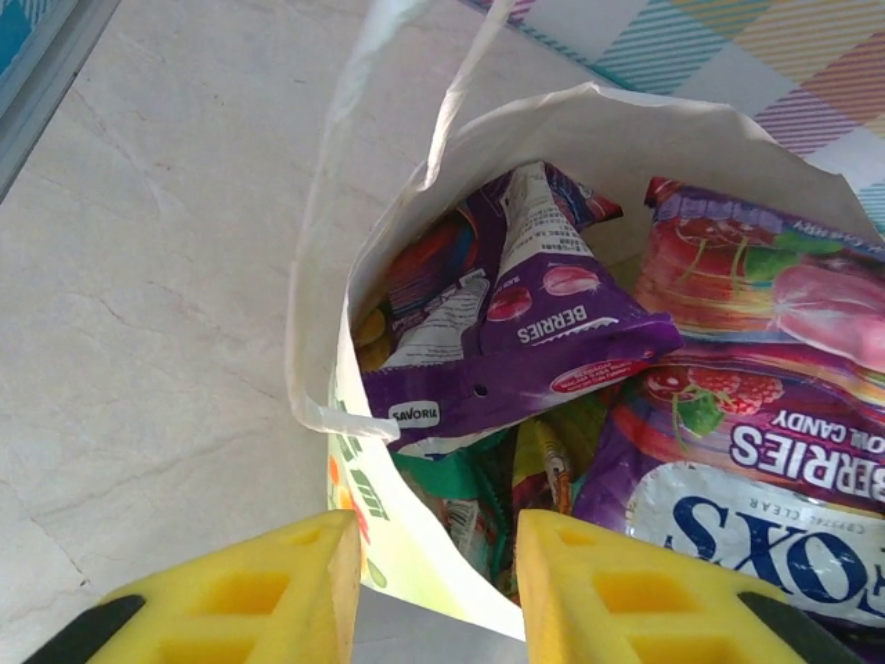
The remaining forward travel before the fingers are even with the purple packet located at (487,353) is 10 cm.
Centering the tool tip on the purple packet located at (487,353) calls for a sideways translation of 2 cm right.
